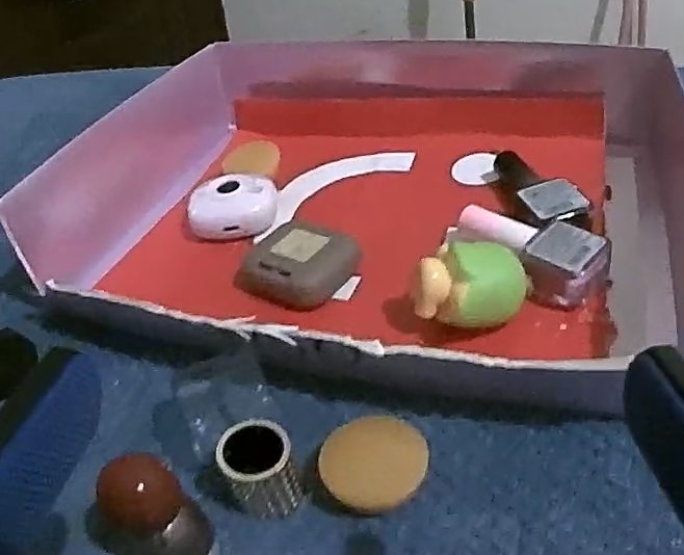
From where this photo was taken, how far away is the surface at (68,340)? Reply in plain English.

The surface at (68,340) sits 30.1 centimetres from the camera.

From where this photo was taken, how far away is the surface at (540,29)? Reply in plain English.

The surface at (540,29) sits 135.1 centimetres from the camera.

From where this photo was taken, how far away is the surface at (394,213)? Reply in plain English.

The surface at (394,213) sits 35.3 centimetres from the camera.

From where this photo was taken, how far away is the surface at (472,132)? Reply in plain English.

The surface at (472,132) sits 39.4 centimetres from the camera.

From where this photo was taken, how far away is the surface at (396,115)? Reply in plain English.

The surface at (396,115) sits 40.5 centimetres from the camera.

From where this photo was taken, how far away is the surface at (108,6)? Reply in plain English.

The surface at (108,6) sits 117.5 centimetres from the camera.

